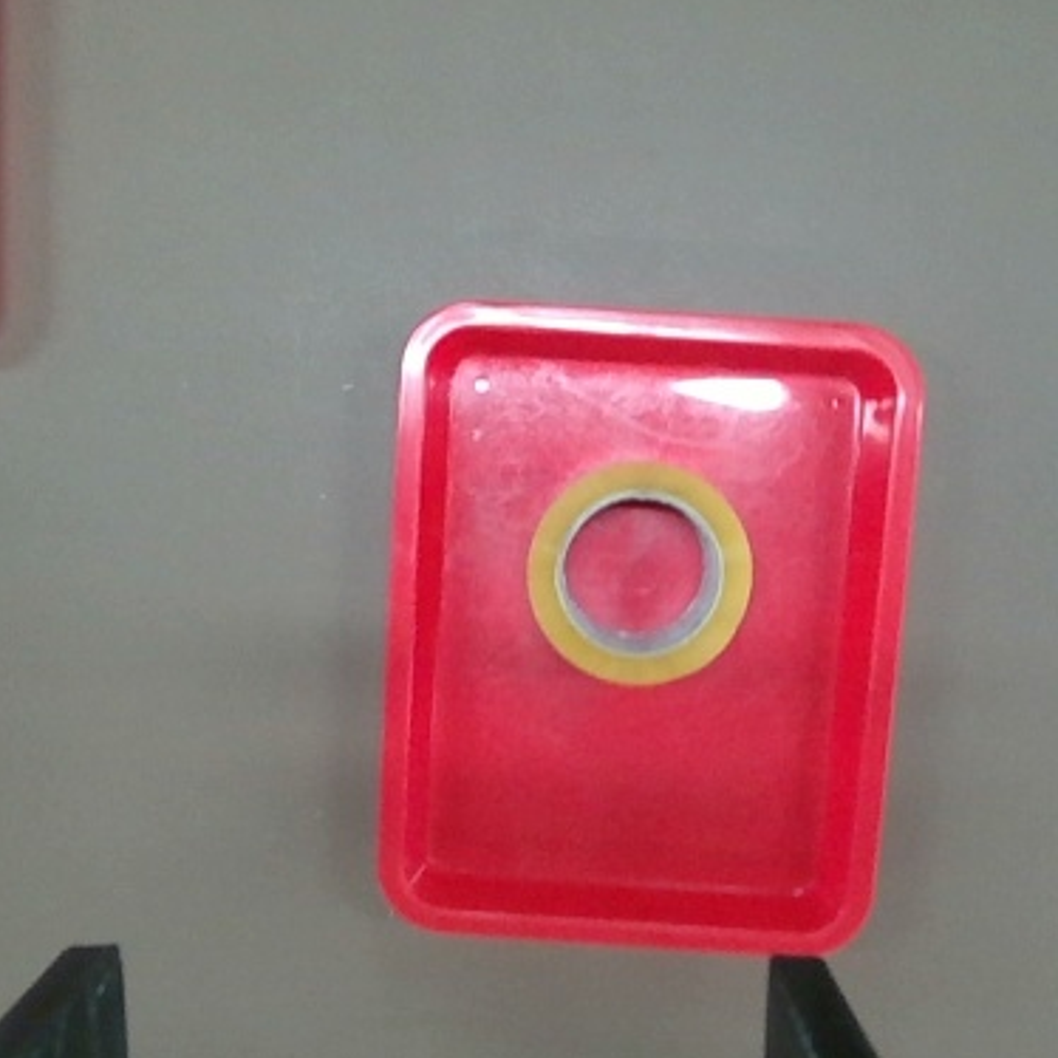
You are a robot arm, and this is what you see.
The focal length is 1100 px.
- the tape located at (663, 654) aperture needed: 11.4 cm.
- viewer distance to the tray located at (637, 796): 60.5 cm.
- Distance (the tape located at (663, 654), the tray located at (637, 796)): 10.5 cm.
